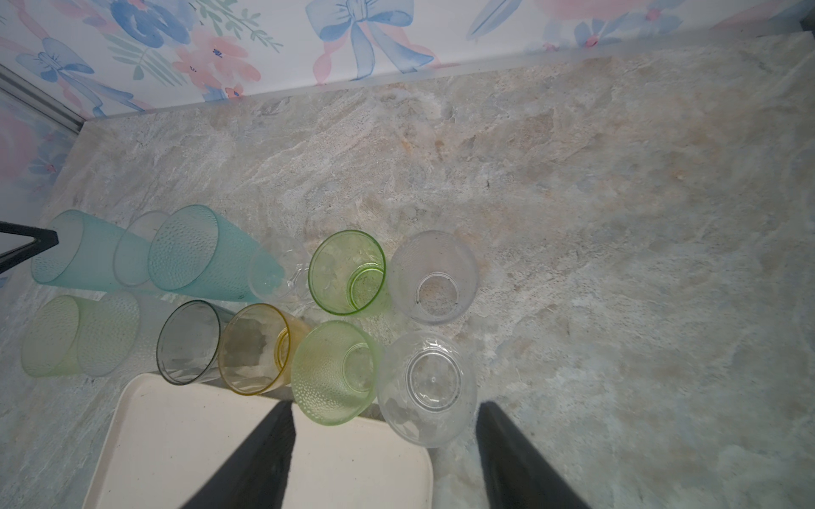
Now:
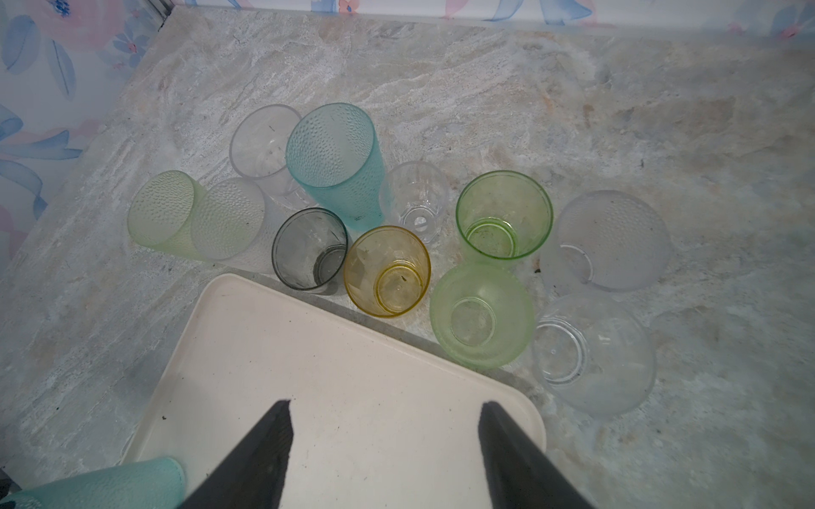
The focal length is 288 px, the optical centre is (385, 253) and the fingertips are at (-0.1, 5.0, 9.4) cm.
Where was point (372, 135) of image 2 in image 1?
[217, 229]
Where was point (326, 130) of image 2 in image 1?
[179, 233]
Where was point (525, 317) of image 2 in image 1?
[374, 363]
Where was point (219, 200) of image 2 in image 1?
[102, 315]
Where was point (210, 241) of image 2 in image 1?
[95, 358]
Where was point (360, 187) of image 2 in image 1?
[218, 277]
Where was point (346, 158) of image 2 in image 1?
[194, 257]
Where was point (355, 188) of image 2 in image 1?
[212, 280]
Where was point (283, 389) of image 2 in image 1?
[202, 478]
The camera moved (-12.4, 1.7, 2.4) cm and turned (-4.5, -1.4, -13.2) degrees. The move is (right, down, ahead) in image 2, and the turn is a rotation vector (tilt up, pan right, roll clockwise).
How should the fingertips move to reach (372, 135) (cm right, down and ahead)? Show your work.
Same point in image 1: (217, 229)
Lens distortion: small
Without the rotation = (217, 229) rotated by (4.5, 1.4, 13.2) degrees = (236, 170)
Shift in x = 236 − 372 = -136 px
Pixels from centre = 236 − 385 = -149 px
Depth = (focal length × move right − pixels from centre × move ahead) / shift = (288 × (-12.4) − (-149) × 2.4) / (-136) = (-3571.2 − (-357.6)) / (-136) = -3213.6 / (-136) = 23.6 cm
Right of the camera ≈ -1.1 cm
Down from the camera ≈ -9.1 cm
Offset = (right, down, depth) − fingertips = (-1.1, -9.1, 23.6) − (-0.1, 5.0, 9.4) = (-1.0, -14.1, 14.2) cm
Between the fingers? no
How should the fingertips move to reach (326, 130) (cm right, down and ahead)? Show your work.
Same point in image 1: (179, 233)
Lens distortion: small
Without the rotation = (179, 233) rotated by (4.5, 1.4, 13.2) degrees = (199, 165)
Shift in x = 199 − 326 = -127 px
Pixels from centre = 199 − 385 = -186 px
Depth = (focal length × move right − pixels from centre × move ahead) / shift = (288 × (-12.4) − (-186) × 2.4) / (-127) = (-3571.2 − (-446.4)) / (-127) = -3124.8 / (-127) = 24.6 cm
Right of the camera ≈ -5.1 cm
Down from the camera ≈ -9.9 cm
Offset = (right, down, depth) − fingertips = (-5.1, -9.9, 24.6) − (-0.1, 5.0, 9.4) = (-5.0, -14.9, 15.2) cm
Between the fingers? no
